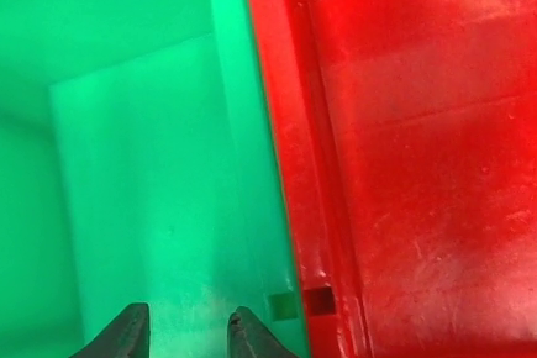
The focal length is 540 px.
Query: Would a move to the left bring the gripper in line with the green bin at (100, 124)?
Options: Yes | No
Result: Yes
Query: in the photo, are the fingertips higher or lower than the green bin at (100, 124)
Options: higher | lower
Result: lower
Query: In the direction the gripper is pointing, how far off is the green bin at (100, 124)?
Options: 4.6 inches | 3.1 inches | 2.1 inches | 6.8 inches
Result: 4.6 inches
